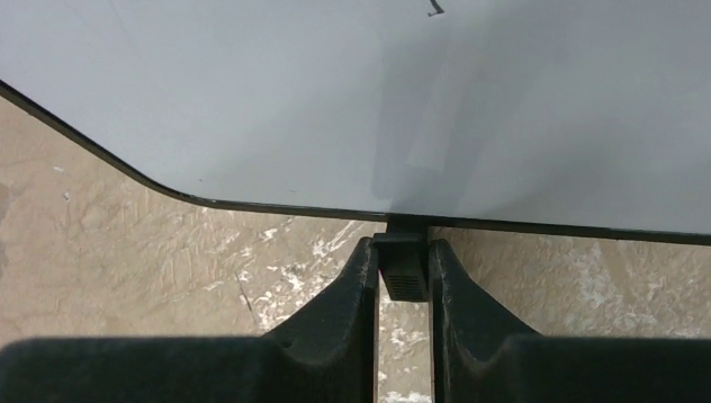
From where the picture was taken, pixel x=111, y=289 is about 8.5 in away.
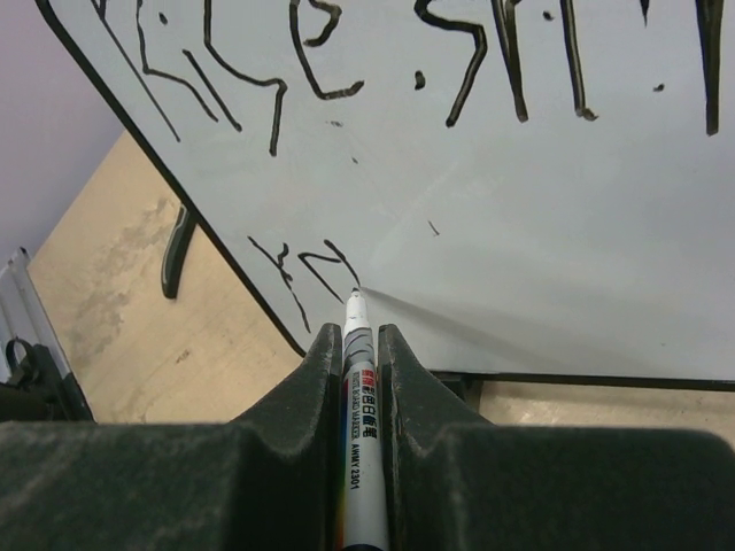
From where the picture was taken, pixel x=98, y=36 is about 6.6 in away.
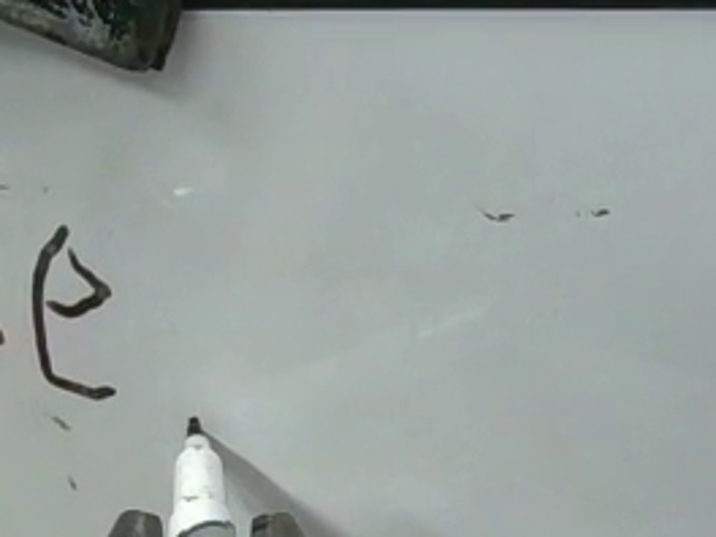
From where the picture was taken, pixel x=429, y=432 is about 7.2 in away.
